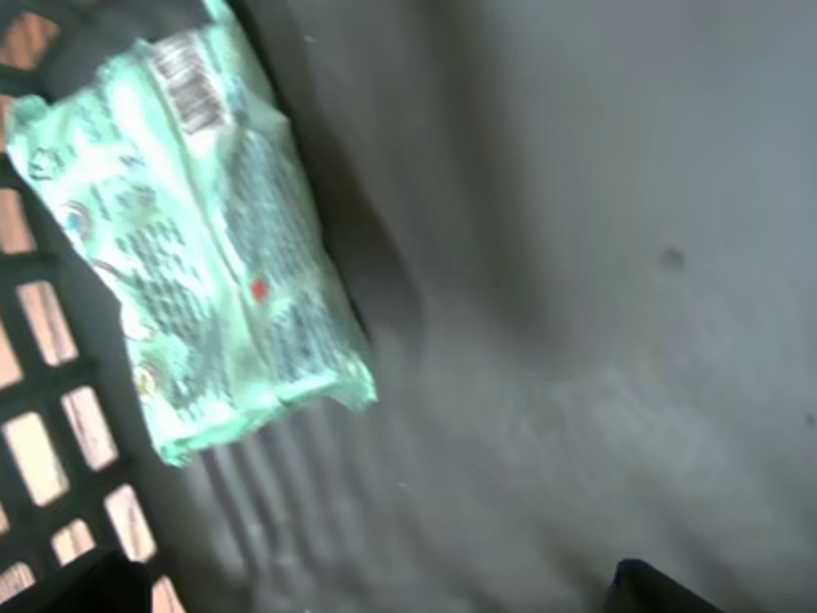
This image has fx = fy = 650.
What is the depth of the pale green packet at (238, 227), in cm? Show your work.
Real size ~ 6.1 cm
Endpoints: (113, 291), (308, 193)
Size in pixels = sqrt((308 - 113)**2 + (291 - 193)**2) = 218 px
Depth = focal length * real size / size in pixels = 650 * 6.1 / 218 = 18.2 cm
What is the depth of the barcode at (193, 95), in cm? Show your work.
Real size ~ 2.5 cm
Endpoints: (168, 38), (207, 127)
Size in pixels = sqrt((207 - 168)**2 + (127 - 38)**2) = 97 px
Depth = focal length * real size / size in pixels = 650 * 2.5 / 97 = 16.8 cm
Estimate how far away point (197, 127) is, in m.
0.175
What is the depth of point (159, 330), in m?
0.181
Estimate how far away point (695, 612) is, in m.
0.075
